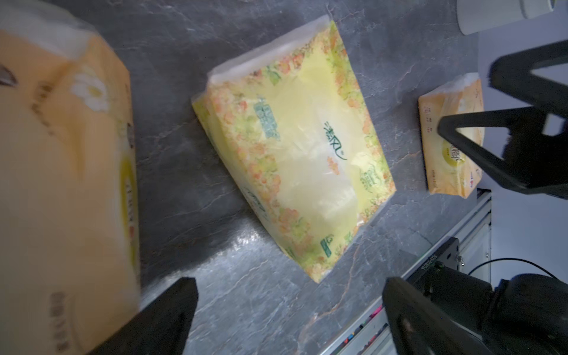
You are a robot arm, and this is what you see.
> Which is farther out, the spot at pixel x=177, y=240 or the spot at pixel x=119, y=222? Reply in plain English.
Checking the spot at pixel x=177, y=240 against the spot at pixel x=119, y=222, the farther from the camera turns out to be the spot at pixel x=177, y=240.
> Camera-to-spot at pixel x=342, y=142 range in mm? A rough figure will do. Reply in plain English.
The picture puts the spot at pixel x=342, y=142 at a depth of 129 mm.
> Report the depth value at the spot at pixel x=217, y=287. Use mm. A rough figure will do. Reply in plain English.
Seen from the camera, the spot at pixel x=217, y=287 lies at a depth of 134 mm.
> is the camera less than 700 mm away from the spot at pixel x=440, y=53
Yes
> I want to know how far the spot at pixel x=469, y=339 is from the camera. Use mm. A rough figure will do. Reply in plain English.
The depth at the spot at pixel x=469, y=339 is 60 mm.
> Distance between the spot at pixel x=217, y=287 and the spot at pixel x=177, y=240 please
Use mm. A rough figure will do. Reply in plain English.
Taking depth into account, the spot at pixel x=217, y=287 and the spot at pixel x=177, y=240 are 41 mm apart.
> how far is it the spot at pixel x=469, y=339 to the spot at pixel x=342, y=142
Use mm. A rough figure will do. Reply in plain English.
Straight-line distance, the spot at pixel x=469, y=339 to the spot at pixel x=342, y=142: 97 mm.
